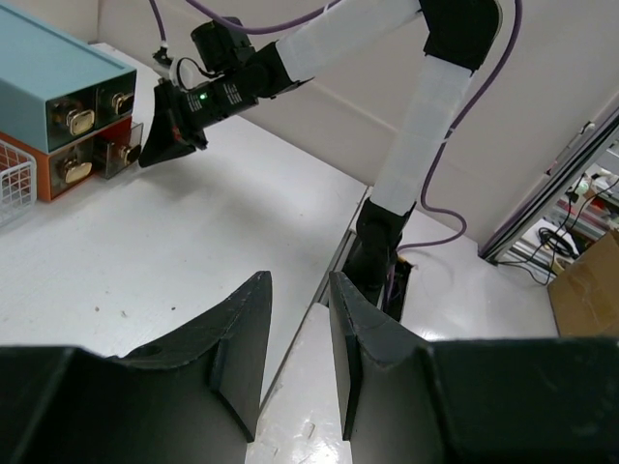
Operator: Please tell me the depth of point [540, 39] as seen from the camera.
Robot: Roughly 62.6 cm.
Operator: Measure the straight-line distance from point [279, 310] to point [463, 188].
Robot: Just about 50.8 cm.
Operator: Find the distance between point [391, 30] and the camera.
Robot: Close to 41.5 cm.
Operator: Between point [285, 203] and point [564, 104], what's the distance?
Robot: They're about 52.4 cm apart.
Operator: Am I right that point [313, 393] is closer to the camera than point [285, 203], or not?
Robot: Yes
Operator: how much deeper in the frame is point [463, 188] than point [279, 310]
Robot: Depth difference is 29.1 cm.
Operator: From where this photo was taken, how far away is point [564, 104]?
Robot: I'd say 66.2 cm.
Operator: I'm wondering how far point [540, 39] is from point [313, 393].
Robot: Close to 66.6 cm.
